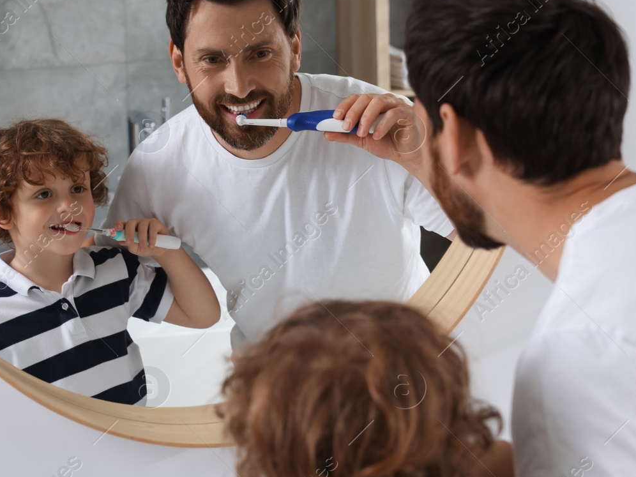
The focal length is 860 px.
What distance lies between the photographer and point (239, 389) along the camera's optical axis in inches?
18.5

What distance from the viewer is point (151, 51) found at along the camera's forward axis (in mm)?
1564

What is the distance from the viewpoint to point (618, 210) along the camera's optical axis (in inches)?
21.7

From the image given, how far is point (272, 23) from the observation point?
101cm

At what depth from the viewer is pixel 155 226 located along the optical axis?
910 mm

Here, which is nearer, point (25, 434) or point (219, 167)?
point (25, 434)

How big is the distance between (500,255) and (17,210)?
20.4 inches

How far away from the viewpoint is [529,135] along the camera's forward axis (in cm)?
56

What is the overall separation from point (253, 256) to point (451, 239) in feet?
0.78

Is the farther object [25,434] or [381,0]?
[381,0]

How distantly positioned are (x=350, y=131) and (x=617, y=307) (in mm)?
422

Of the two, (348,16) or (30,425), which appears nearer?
(30,425)

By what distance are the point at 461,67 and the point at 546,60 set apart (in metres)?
0.05

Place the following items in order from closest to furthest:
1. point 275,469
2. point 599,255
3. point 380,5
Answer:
point 275,469 < point 599,255 < point 380,5

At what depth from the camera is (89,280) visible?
941 millimetres

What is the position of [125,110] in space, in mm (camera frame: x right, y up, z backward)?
(-348, 232, -1546)

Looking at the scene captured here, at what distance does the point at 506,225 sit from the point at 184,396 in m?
0.90

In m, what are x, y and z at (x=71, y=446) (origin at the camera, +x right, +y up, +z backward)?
(-0.21, -0.18, -0.72)

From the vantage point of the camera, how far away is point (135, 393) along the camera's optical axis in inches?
38.4

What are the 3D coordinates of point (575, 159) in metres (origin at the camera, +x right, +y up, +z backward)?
(0.17, 0.05, -0.58)

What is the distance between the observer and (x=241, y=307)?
3.51ft

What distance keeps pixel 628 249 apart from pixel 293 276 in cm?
60

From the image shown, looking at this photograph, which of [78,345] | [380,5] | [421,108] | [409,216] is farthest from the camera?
[380,5]
